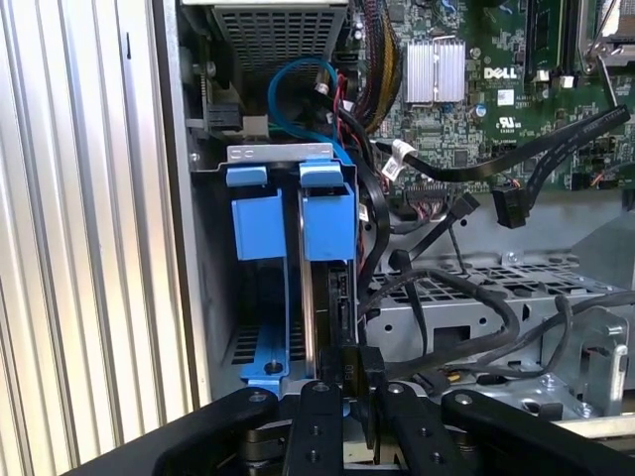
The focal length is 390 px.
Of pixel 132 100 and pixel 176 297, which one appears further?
pixel 176 297

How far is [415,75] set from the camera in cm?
28.9

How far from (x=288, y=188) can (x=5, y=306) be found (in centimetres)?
28.6

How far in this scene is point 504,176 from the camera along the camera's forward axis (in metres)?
0.302

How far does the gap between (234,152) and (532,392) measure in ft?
0.685

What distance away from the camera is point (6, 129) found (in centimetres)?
29.0

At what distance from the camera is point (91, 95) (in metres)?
0.293

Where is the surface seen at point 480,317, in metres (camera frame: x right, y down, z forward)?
(0.103, 0.048, 0.247)

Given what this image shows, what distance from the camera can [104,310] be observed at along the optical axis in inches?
12.58

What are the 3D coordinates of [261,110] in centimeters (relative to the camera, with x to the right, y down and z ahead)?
(-3.6, -8.3, 24.6)

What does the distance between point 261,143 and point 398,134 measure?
0.124m

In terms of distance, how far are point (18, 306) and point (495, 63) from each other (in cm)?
42.2

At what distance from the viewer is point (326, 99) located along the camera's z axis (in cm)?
22.0

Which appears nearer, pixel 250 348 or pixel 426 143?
pixel 250 348

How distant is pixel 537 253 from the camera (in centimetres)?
34.1

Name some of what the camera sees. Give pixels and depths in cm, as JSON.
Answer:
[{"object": "disk", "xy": [327, 224], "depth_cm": 15.9}]

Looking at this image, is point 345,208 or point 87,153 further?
point 87,153

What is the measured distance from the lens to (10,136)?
0.291m
